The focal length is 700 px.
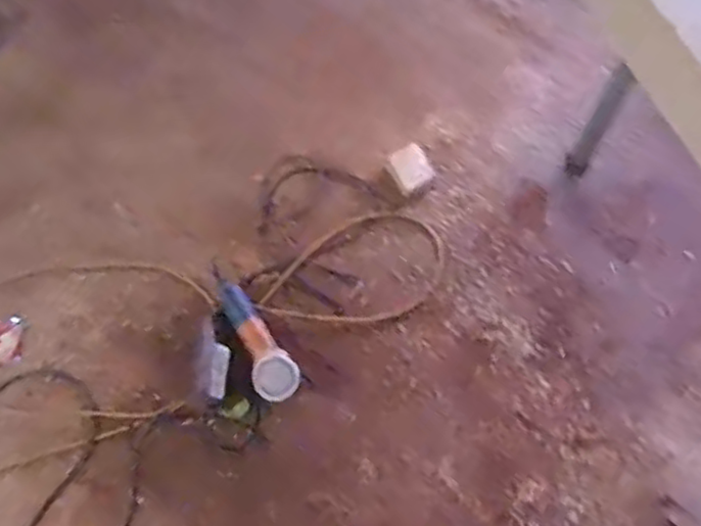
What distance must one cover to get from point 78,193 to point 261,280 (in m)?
0.453

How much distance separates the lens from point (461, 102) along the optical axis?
5.129 ft

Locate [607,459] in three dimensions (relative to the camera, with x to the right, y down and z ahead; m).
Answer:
(0.481, 0.368, 1.338)

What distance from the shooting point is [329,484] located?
134.1 centimetres

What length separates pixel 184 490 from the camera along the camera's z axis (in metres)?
1.328

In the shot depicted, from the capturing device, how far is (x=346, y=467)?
53.23 inches

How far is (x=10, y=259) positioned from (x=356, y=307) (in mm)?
737

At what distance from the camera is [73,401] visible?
4.510ft

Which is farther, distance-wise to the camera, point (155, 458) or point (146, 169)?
point (146, 169)

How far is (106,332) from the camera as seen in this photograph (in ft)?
4.677

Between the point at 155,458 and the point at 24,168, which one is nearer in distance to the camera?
the point at 155,458

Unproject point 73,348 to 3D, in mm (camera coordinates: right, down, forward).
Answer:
(-565, 175, 1417)

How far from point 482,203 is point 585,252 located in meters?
0.228

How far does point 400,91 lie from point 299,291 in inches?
19.65

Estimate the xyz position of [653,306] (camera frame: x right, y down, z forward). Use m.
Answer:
(0.580, 0.084, 1.373)

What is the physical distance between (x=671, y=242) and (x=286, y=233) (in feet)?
2.595

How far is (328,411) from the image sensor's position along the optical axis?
4.559 feet

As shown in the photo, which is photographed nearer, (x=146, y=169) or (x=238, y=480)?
(x=238, y=480)

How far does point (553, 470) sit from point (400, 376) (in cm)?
33.3

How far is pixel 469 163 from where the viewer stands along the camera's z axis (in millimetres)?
1525

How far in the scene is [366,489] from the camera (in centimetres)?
133.2
